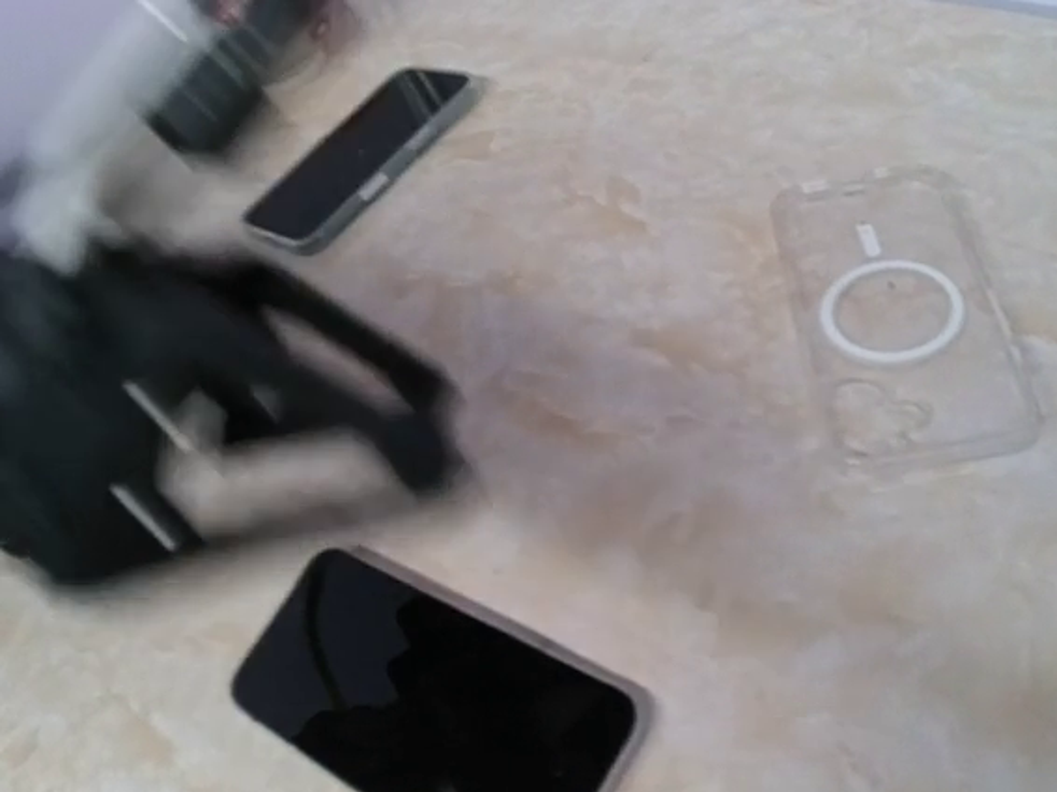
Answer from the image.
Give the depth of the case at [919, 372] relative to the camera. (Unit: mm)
336
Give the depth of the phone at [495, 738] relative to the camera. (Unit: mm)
290
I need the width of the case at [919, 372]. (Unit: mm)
76
